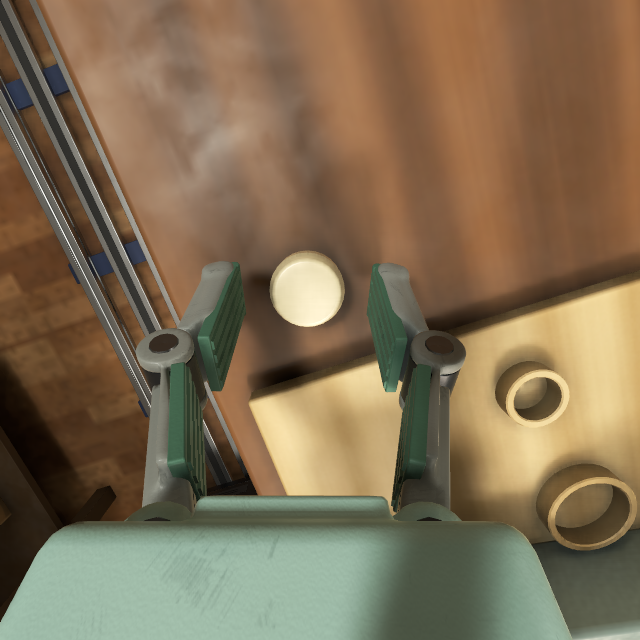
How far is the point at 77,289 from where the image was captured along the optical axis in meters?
1.050

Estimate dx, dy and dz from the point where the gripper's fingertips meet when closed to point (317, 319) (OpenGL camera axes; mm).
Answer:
(4, -4, -15)

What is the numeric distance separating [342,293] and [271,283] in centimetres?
3.0

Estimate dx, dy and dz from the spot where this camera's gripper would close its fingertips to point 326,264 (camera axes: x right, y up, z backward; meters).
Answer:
(0.008, 0.018, -0.010)

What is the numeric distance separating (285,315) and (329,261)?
0.095 feet

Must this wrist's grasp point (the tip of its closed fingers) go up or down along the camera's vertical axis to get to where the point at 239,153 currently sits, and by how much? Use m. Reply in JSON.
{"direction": "up", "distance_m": 0.065}

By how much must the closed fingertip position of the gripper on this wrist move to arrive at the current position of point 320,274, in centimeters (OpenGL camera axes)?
(0.6, 1.4, -1.0)

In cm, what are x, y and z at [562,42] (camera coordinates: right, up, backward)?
(9.6, 11.0, -14.4)

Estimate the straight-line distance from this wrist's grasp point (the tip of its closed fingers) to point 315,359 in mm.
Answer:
48

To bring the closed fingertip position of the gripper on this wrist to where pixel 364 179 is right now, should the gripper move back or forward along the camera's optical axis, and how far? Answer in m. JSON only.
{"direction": "forward", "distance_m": 0.020}

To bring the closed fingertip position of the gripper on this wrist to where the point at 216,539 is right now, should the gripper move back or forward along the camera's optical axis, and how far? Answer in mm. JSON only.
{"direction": "back", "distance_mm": 86}

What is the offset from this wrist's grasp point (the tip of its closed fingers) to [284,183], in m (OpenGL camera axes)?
(-0.010, 0.054, -0.020)

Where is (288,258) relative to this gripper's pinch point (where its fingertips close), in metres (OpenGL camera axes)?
(-0.008, 0.021, -0.014)

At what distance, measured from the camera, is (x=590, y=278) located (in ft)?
0.553

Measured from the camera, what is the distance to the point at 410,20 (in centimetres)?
14.1

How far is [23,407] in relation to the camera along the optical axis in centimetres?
114.5

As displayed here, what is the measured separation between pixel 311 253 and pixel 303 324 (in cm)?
3.0

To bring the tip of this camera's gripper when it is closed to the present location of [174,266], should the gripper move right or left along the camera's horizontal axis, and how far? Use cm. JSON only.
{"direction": "left", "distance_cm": 6.1}

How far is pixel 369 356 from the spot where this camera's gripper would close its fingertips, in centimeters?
5.2

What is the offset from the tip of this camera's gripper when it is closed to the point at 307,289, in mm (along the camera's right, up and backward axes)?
(0, 8, -12)
